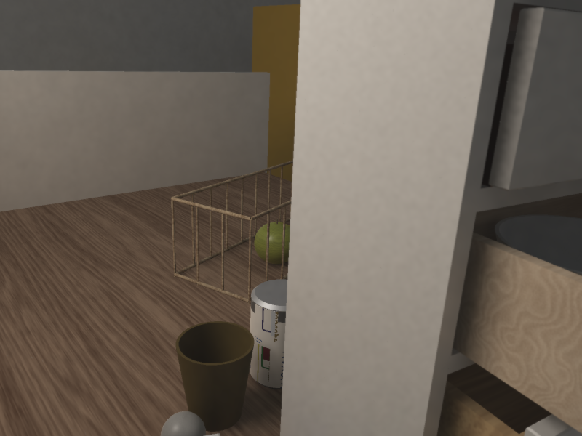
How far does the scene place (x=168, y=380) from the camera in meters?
0.585

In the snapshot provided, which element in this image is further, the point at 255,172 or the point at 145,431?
the point at 255,172

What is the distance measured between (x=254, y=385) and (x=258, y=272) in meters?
0.307

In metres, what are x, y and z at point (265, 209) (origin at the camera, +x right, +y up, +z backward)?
(-0.063, 0.020, -1.211)

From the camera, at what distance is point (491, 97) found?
0.236m

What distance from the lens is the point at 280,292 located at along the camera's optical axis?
0.572 meters

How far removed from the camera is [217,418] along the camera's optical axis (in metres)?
0.503

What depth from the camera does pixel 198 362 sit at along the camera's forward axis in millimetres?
473

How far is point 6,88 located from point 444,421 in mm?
1097

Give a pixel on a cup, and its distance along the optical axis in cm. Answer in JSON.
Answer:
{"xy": [219, 381], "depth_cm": 48.1}

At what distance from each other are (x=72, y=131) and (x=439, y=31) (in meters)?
1.092

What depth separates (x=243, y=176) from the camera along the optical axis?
94.7cm

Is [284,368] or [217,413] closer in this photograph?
[284,368]

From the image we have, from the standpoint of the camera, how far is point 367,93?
299 millimetres

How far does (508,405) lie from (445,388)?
12.6cm

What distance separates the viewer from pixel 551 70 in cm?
23.5

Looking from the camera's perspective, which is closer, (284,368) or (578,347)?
(578,347)

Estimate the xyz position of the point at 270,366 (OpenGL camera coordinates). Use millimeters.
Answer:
(-24, -170, -565)
